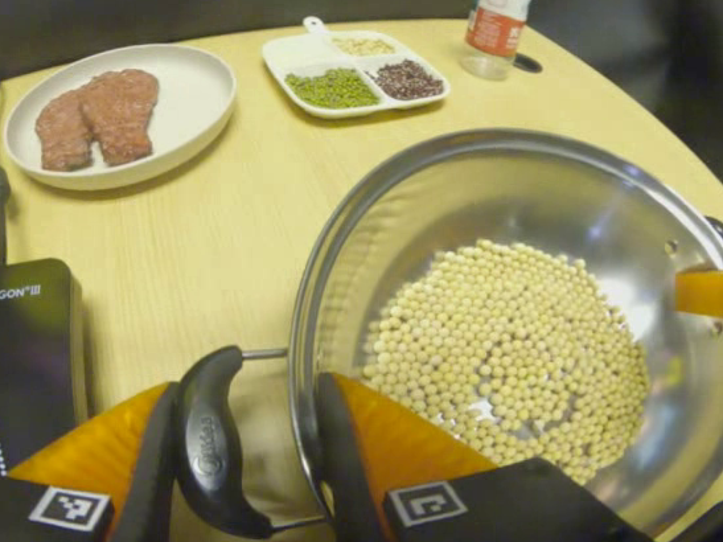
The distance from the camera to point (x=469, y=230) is 24 cm.
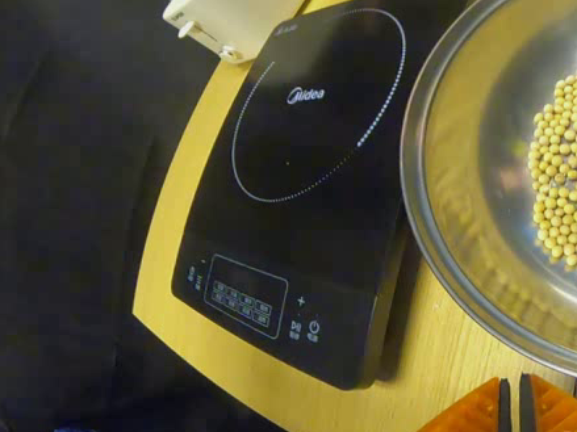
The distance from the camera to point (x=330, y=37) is 35 cm.
